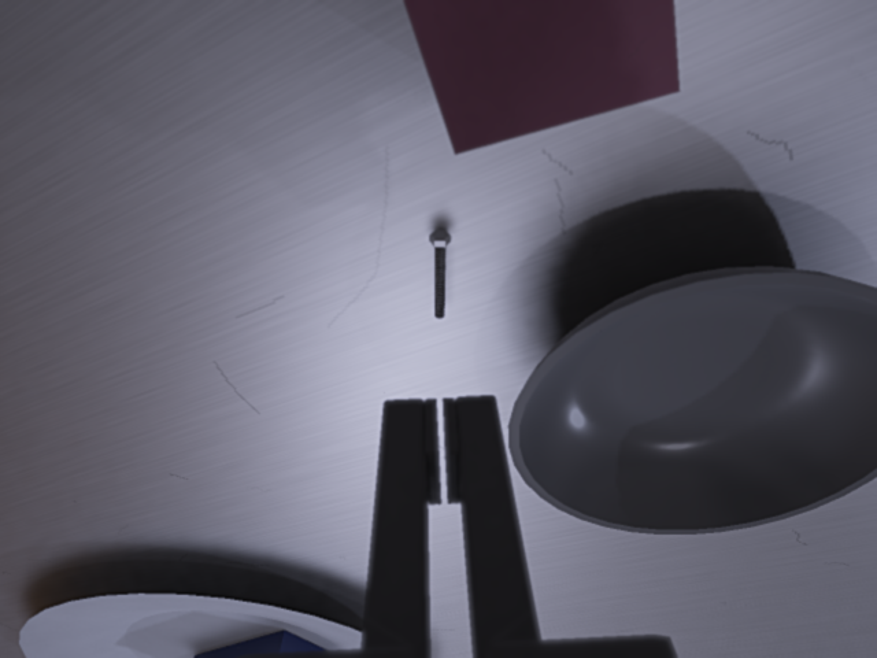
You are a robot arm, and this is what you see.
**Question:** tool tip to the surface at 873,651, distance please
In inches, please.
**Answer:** 13 in

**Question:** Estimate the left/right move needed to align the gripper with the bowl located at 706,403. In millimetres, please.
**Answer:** 82 mm right

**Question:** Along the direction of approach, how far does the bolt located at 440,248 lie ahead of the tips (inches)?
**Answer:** 2 in

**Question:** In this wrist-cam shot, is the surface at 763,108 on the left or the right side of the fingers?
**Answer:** right

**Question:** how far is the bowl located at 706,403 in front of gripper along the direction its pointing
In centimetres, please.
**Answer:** 6 cm

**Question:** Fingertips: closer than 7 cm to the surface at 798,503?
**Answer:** no

